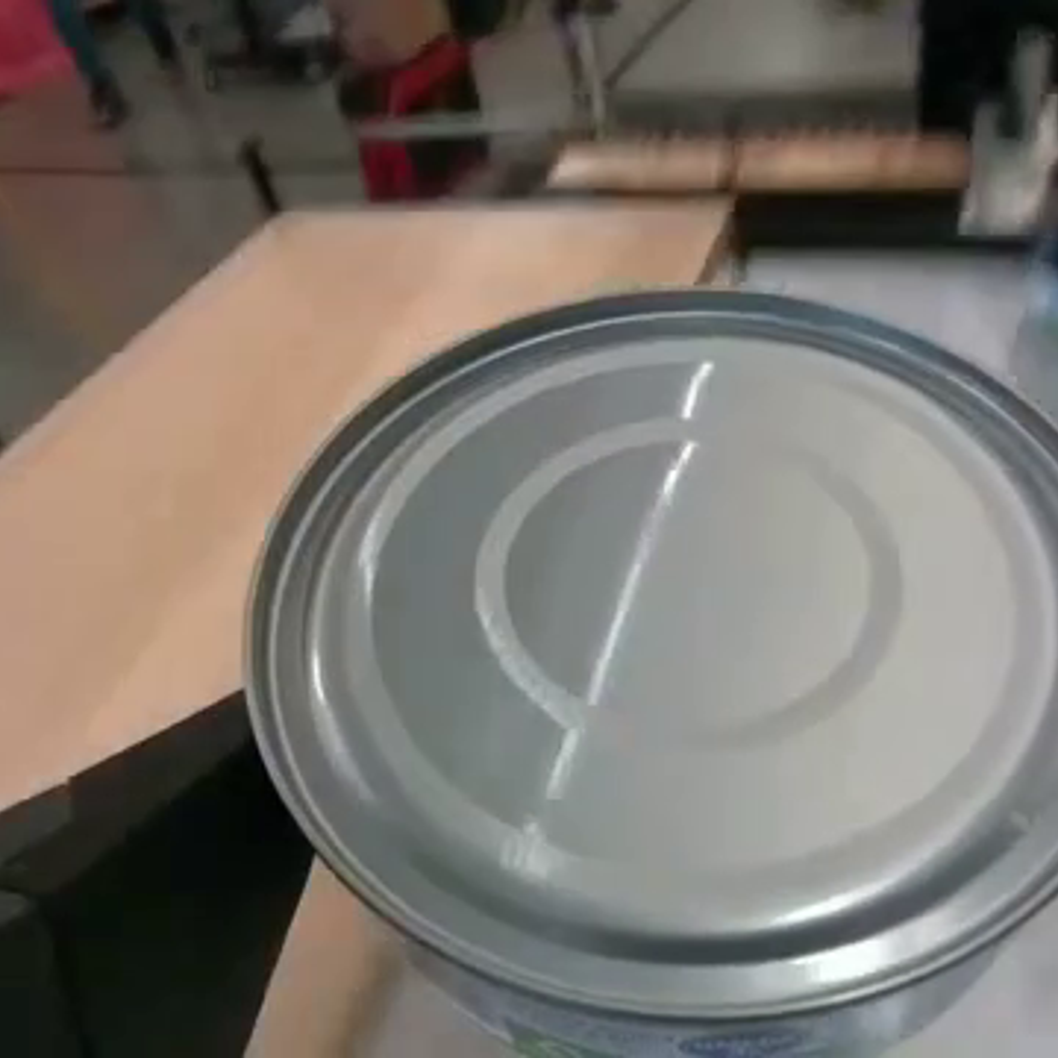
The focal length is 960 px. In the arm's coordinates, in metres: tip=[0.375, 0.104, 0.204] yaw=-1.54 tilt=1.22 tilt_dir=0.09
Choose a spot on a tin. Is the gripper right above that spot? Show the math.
Tin: pixel (703, 653)
Spot straight below the gripper: (690, 704)
Gap right in the picture ≈ 0.003 m
Gap up in the picture ≈ -0.011 m, ignoring height (the point only appears above the landing spot because of the viewpoint)
Picture right, in the arm's axes = (cos(yaw), sin(yaw)) = (cos(-1.54), sin(-1.54)) = (0.031, -1.000)
Picture up, in the arm's axes = (-sin(yaw), cos(yaw)) = (1.000, 0.031)
Move = gap right * picture right + gap up * picture up = 0.003 * (0.031, -1.000) + (-0.011) * (1.000, 0.031) = (-0.011, -0.003) m
New position = tip + move = (0.375, 0.104) + (-0.011, -0.003) = (0.364, 0.101) m
Distance to move = sqrt((-0.011)^2 + (-0.003)^2) = 0.011 m
Lined up (within 0.02 m)? 0.011 < 0.02, so yes
